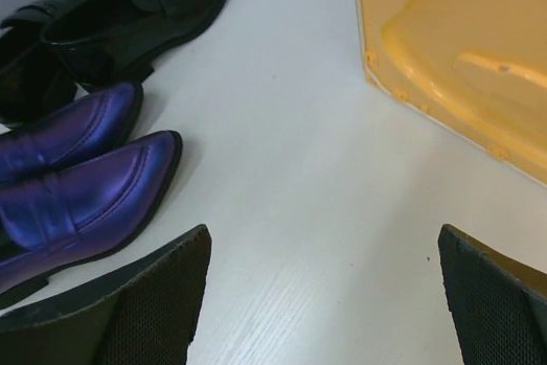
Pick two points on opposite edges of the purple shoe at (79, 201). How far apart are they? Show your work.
True span: about 10.5 cm
Opposite edges: (68, 168), (100, 257)
Span in pixels = sqrt((100 - 68)^2 + (257 - 168)^2) = 95 px
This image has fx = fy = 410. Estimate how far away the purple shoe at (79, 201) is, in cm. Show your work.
Depth = focal length * true span / span in pixels = 410 * 10.5 / 95 = 45.3 cm
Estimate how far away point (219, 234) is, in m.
0.460
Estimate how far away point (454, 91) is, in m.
0.401
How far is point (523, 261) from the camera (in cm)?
40.3
